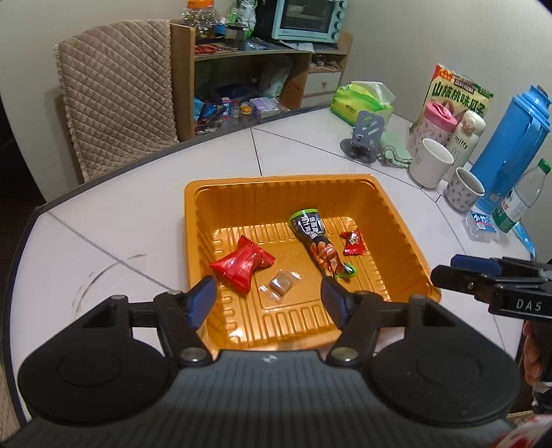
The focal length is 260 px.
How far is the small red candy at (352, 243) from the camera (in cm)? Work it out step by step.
Actual size ≈ 3.3 cm
Edge pixels: (350, 231), (355, 254)
Apparent size = √((355 - 350)² + (254 - 231)²) = 24 px
Depth = focal length × actual size / apparent size = 260 × 3.3 / 24 = 35.8 cm
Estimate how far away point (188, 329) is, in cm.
7.2
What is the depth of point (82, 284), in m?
0.259
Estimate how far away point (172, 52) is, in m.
0.759
